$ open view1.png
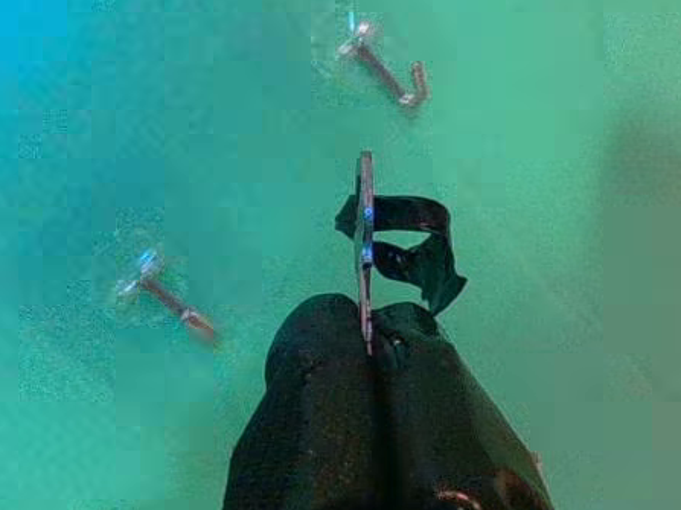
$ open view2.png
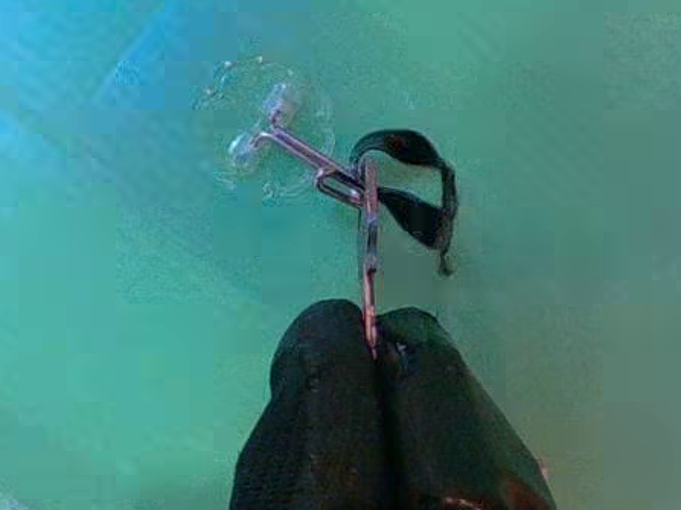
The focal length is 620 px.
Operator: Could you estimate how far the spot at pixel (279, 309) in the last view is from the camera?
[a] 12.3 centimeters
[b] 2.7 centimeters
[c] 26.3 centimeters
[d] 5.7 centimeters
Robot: a
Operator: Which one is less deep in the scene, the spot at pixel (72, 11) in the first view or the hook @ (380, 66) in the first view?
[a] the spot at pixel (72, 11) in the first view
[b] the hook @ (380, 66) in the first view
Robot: a
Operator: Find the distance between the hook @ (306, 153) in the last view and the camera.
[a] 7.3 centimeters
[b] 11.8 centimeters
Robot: b
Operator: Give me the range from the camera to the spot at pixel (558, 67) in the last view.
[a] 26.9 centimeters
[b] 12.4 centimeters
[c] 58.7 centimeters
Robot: b
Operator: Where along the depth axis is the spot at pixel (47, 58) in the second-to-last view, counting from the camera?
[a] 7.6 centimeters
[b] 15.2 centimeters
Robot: b
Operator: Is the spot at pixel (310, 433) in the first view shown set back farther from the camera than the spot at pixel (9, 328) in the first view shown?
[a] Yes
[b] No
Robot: b
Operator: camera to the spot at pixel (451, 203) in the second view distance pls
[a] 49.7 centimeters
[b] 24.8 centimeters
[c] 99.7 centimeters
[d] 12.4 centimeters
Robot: d
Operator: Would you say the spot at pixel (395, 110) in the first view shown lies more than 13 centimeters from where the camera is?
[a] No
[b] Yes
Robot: b
